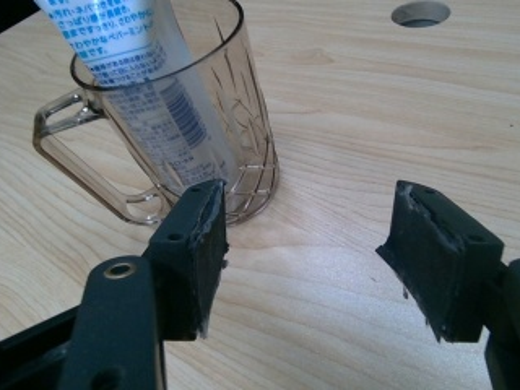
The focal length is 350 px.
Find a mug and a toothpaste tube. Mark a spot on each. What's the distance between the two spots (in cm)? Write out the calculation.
Mug: pixel (186, 117), depth ≈ 14.1 cm
Toothpaste tube: pixel (122, 33), depth ≈ 12.0 cm
Gap across the image ≈ 2.9 cm
Depth gap = 14.1 - 12.0 = 2.1 cm
Distance = √(gap across the image² + depth gap²) = √(2.9² + 2.1²) = 3.6 cm
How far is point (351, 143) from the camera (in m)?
0.229
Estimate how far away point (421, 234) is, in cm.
8.6
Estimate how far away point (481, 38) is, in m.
0.273
